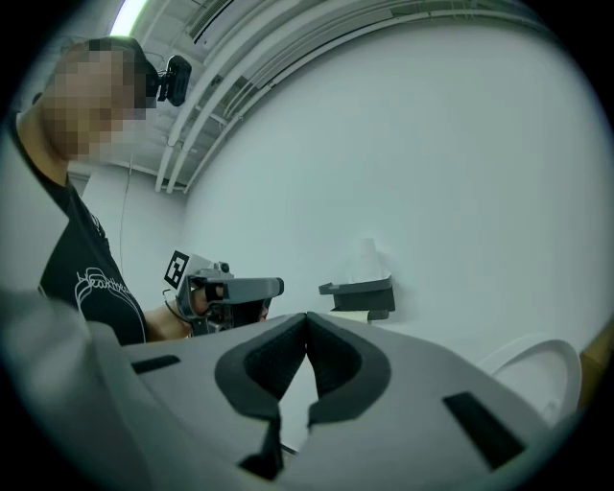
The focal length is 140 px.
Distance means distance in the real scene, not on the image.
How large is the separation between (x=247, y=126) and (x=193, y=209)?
3.721ft

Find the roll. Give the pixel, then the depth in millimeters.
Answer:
(369, 260), 308 millimeters

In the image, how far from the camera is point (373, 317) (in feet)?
0.903

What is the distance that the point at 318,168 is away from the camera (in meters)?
0.514

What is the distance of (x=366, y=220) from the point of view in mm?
401

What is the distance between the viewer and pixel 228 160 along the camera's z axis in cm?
102.9

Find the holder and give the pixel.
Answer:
(364, 292)

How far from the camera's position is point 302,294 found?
0.484 m

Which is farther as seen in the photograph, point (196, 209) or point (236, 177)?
point (196, 209)

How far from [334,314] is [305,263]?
210 millimetres

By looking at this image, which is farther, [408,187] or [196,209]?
[196,209]

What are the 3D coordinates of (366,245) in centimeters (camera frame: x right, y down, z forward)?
(13.3, 0.4, 31.3)

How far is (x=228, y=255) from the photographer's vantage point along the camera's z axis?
31.30 inches

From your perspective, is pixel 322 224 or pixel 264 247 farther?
pixel 264 247

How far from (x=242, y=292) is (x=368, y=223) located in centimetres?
36.4

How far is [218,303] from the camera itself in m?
0.170

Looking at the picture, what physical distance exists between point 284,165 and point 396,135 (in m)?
0.475

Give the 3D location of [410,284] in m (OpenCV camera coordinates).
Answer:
(0.258, 0.104, 0.315)

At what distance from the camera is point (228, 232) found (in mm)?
825
